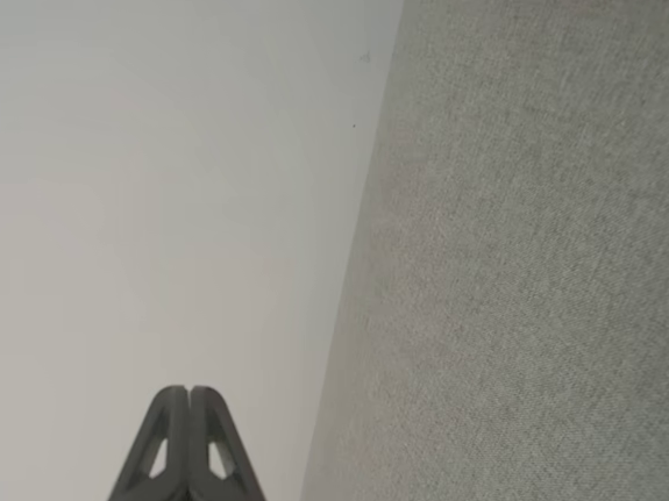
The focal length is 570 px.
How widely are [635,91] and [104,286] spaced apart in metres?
0.46

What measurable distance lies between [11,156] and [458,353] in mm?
414

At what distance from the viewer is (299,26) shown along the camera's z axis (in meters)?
0.52

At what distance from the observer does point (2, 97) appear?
0.46 meters

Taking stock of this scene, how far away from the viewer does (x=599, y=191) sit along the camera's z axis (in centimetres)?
19.6

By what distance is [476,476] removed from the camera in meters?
0.25

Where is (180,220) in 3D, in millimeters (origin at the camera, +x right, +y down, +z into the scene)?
(-143, -29, 533)

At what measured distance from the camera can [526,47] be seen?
0.23 metres

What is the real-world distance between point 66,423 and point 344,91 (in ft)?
1.43

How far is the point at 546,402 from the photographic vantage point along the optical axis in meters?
0.21

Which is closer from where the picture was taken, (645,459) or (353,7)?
(645,459)

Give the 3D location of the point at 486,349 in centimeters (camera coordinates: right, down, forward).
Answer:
(5.8, 4.0, 24.5)

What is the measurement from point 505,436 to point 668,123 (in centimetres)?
11.8

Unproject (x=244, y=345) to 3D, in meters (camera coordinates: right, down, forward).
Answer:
(-0.091, 0.100, 0.592)

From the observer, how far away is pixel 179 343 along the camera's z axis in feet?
1.87

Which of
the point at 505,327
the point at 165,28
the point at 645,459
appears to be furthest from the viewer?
the point at 165,28

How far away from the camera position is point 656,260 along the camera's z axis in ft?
0.58

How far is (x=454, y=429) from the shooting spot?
0.27 metres

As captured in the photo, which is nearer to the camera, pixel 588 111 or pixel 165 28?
pixel 588 111

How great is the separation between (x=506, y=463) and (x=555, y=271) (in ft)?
0.24

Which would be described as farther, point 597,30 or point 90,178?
point 90,178

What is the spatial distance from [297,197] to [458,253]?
30.7 cm

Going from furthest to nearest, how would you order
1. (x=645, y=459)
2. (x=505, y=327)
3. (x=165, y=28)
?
(x=165, y=28), (x=505, y=327), (x=645, y=459)
